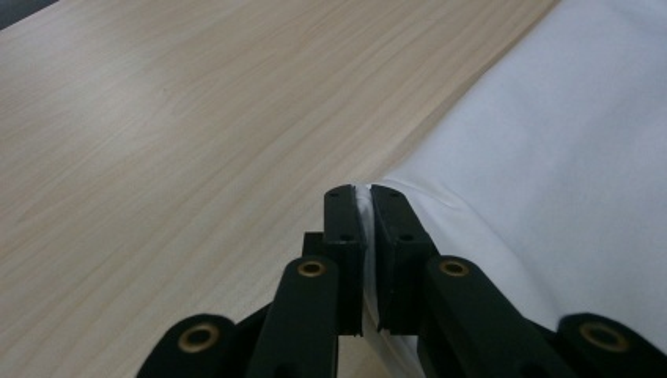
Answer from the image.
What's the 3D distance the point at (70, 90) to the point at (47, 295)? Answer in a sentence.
A string stretched from the point at (70, 90) to the point at (47, 295) would measure 13.8 centimeters.
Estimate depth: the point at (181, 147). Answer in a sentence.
In camera coordinates, the point at (181, 147) has a depth of 20.2 centimeters.
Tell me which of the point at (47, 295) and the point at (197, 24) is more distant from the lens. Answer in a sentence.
Between the point at (47, 295) and the point at (197, 24), the object deeper in the scene is the point at (197, 24).
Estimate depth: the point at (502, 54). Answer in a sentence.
In this image, the depth of the point at (502, 54) is roughly 22.4 centimeters.
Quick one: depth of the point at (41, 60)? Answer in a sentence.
From where the picture was taken, the point at (41, 60) is about 24.2 centimeters away.
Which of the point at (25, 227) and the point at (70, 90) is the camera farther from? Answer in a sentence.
Between the point at (25, 227) and the point at (70, 90), the more distant from the lens is the point at (70, 90).
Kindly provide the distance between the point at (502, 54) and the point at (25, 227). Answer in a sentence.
In the real scene, the point at (502, 54) and the point at (25, 227) are separated by 30.1 centimeters, point to point.
